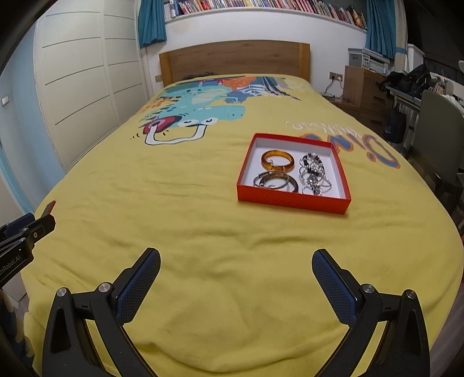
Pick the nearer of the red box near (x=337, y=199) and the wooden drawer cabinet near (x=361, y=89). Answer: The red box, by the look of it.
